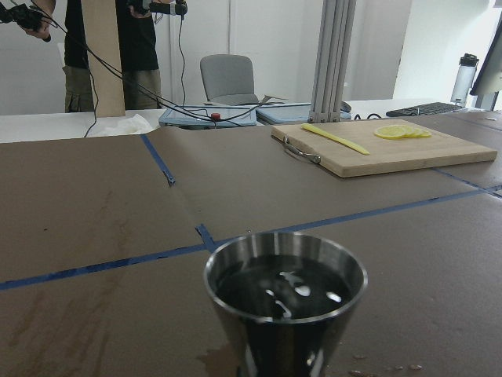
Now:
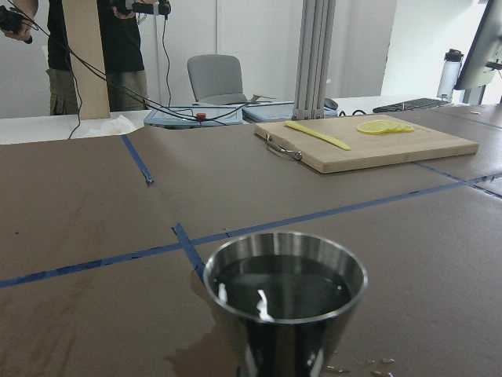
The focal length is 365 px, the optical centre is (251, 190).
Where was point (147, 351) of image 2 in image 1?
[178, 350]
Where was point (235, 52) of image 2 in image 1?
[247, 52]
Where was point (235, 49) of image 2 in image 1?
[247, 49]
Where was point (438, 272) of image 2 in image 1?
[461, 280]
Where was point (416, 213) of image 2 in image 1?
[437, 220]
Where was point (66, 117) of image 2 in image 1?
[82, 114]
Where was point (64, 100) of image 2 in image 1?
[79, 98]
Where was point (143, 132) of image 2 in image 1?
[162, 132]
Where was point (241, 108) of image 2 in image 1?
[255, 109]
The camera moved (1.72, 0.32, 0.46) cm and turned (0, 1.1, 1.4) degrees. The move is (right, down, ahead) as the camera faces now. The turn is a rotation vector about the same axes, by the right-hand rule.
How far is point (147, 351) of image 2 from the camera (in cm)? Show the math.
Match in image 1: (178, 350)
Lens distortion: small
With the camera's turn undone = (178, 350) rotated by (0, -1.1, -1.4) degrees = (175, 352)
Disparity in x = 175 - 147 = 28 px
Pixels from centre = 175 - 251 = -76 px
Depth = (focal length * move right - pixels from centre * move ahead) / disparity = (365 * 1.72 - (-76) * 0.46) / 28 = (627.8 - (-34.96)) / 28 = 662.76 / 28 = 23.7 cm
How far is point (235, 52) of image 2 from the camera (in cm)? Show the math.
Match in image 1: (247, 52)
Lens distortion: small
With the camera's turn undone = (247, 52) rotated by (0, -1.1, -1.4) degrees = (237, 52)
Disparity in x = 237 - 235 = 2 px, too small to triangulate
Depth ≈ 266.9 cm
